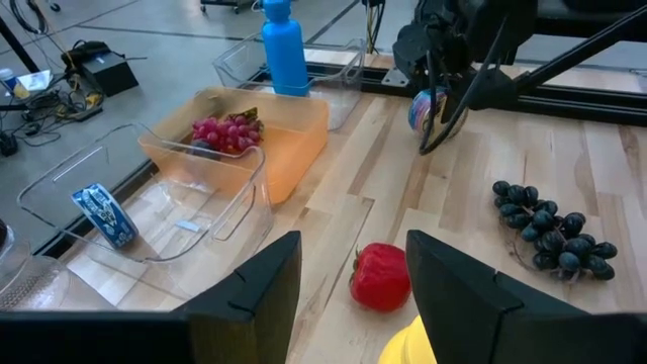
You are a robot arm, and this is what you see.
<question>For point x=12, y=106 and point x=574, y=219, how much farther from the camera is the first?</question>
<answer>Point x=12, y=106 is more remote from the camera than point x=574, y=219 by 2.106 m.</answer>
<question>What's the camera depth reading for point x=284, y=171?</question>
<answer>The distance from the camera to point x=284, y=171 is 0.446 m.</answer>
<question>Depth reading at point x=179, y=286?</question>
<answer>Looking through the camera, point x=179, y=286 is about 0.383 m away.</answer>
<question>Find the distance between point x=67, y=333 and the camera.</question>
<answer>Relative to the camera, point x=67, y=333 sits at a depth of 0.035 m.</answer>
<question>Depth estimate for point x=119, y=59, please.</question>
<answer>Point x=119, y=59 lies at roughly 2.737 m from the camera.</answer>
<question>does the camera sit more than 1.7 m from point x=37, y=112</question>
<answer>Yes.</answer>
<question>Based on this photo, what's the distance between point x=574, y=219 and point x=12, y=106?</question>
<answer>distance from point x=574, y=219 to point x=12, y=106 is roughly 3.437 m</answer>
